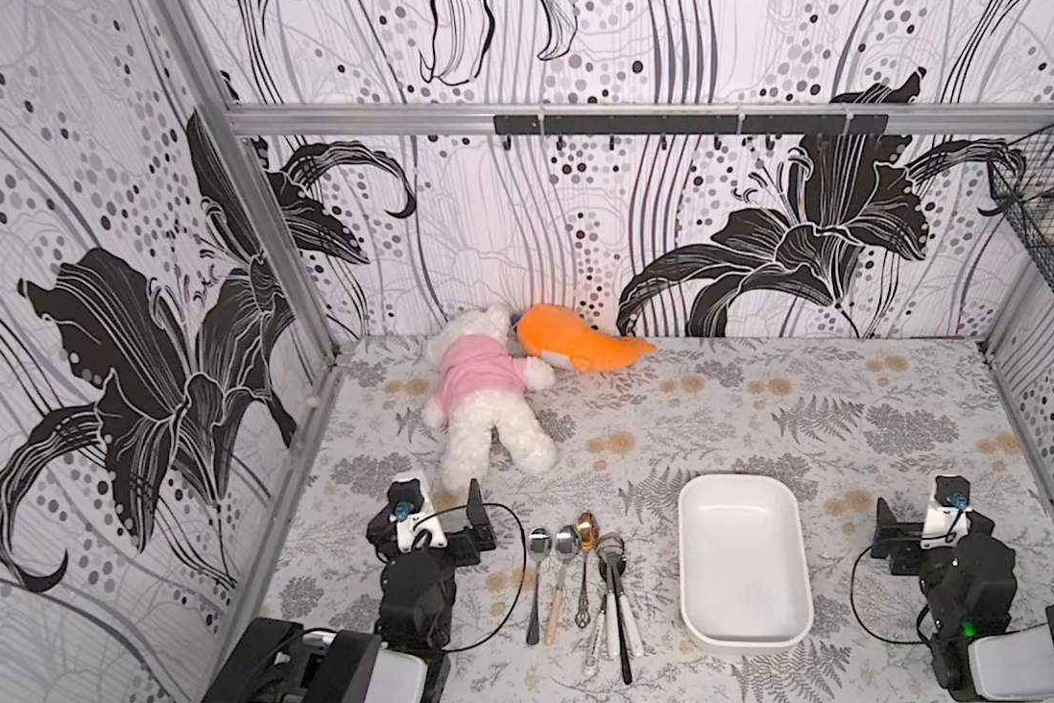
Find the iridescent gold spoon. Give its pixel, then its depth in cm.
(586, 530), 98.9 cm
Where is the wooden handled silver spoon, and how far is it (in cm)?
(567, 540), 97.4 cm
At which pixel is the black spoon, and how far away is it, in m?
(618, 636), 0.900 m
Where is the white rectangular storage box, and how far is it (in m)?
(743, 578), 0.944 m
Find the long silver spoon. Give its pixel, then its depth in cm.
(541, 541), 97.8 cm
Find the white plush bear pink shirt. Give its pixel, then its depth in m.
(481, 389), 1.049 m
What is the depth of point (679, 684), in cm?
86.8
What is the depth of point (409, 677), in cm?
65.1
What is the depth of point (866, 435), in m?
1.116
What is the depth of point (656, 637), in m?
0.905
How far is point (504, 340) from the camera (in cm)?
114.2
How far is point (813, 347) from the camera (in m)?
1.239
